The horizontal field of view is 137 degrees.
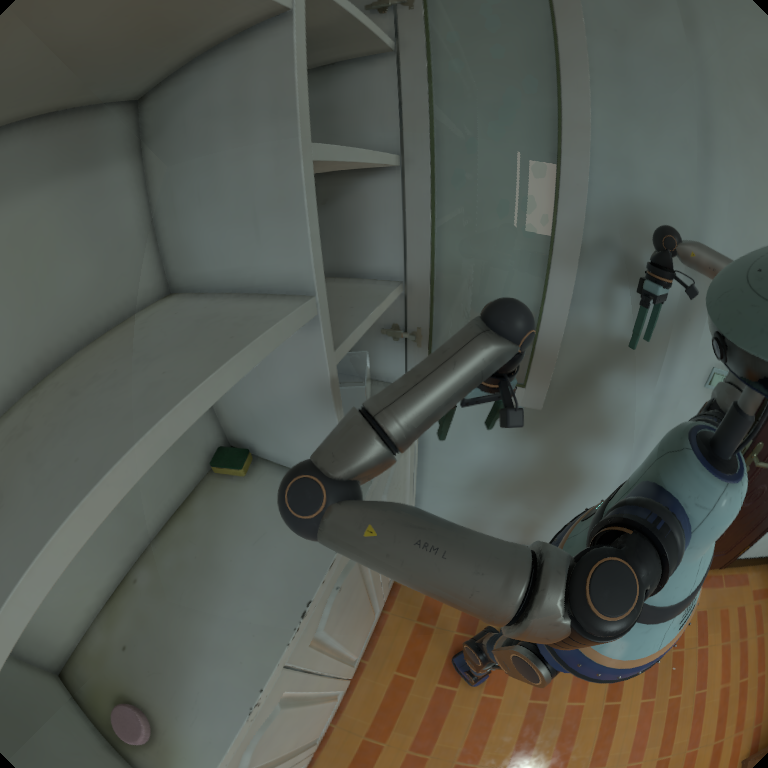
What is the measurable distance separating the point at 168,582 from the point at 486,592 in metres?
0.614

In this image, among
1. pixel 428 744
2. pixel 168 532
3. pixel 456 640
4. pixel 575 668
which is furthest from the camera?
pixel 456 640

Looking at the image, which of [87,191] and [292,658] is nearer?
[87,191]

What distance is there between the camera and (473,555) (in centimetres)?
23.6

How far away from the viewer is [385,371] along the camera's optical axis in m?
0.958

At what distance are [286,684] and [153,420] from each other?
563mm

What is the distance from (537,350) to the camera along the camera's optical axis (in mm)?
739

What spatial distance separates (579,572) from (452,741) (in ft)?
4.474

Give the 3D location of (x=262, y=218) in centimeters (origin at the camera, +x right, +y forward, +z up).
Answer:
(-16.3, 37.1, 22.3)

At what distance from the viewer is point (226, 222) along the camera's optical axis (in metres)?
0.391

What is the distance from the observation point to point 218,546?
1.770 feet

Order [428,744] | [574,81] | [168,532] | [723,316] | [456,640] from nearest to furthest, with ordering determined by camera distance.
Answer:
[723,316] < [574,81] < [168,532] < [428,744] < [456,640]

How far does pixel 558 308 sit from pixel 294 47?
712 mm

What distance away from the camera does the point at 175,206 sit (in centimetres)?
40.0

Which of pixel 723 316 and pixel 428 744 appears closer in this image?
pixel 723 316

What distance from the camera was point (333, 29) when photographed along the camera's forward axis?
1.030ft

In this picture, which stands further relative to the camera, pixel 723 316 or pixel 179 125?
pixel 179 125

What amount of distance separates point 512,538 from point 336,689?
102.8 cm

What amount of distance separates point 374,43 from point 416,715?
6.877 ft

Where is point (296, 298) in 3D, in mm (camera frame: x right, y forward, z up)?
(-118, 412, 115)

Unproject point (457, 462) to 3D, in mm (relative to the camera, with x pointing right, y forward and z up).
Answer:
(274, 1152, -293)

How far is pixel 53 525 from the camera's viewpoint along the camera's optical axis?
0.124 m

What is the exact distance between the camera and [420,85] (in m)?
0.468
